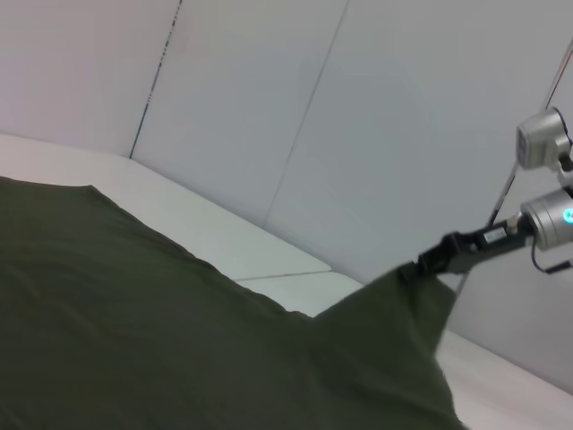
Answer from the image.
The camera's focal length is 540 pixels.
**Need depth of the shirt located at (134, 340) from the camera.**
around 44.7 centimetres

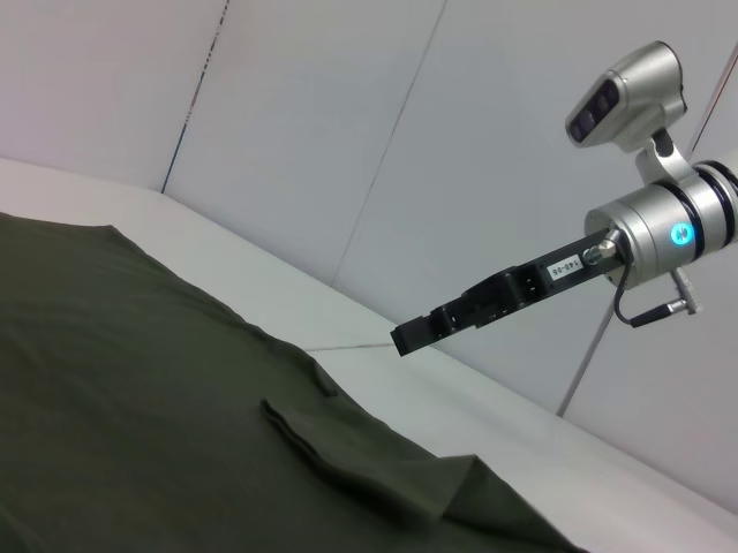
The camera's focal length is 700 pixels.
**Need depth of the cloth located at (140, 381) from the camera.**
around 48.7 centimetres

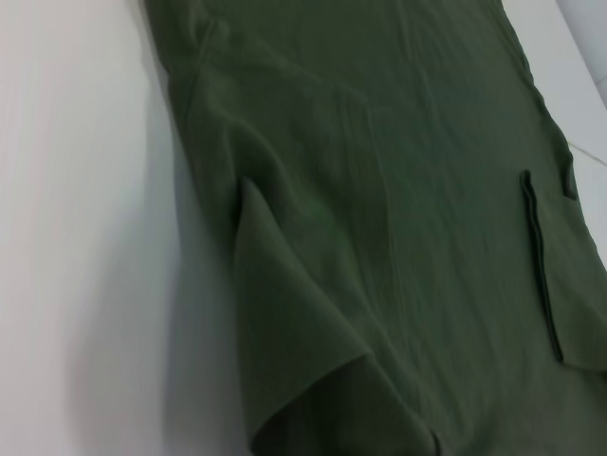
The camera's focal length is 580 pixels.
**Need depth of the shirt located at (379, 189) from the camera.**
around 31.8 centimetres

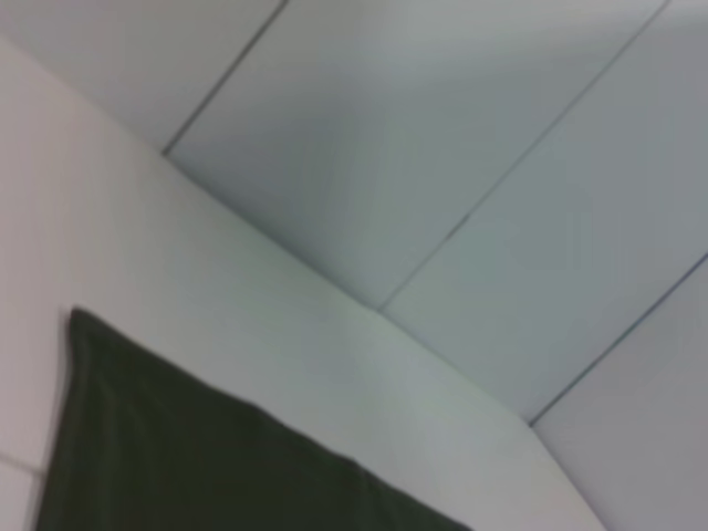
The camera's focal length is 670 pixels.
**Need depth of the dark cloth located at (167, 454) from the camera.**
around 36.3 centimetres

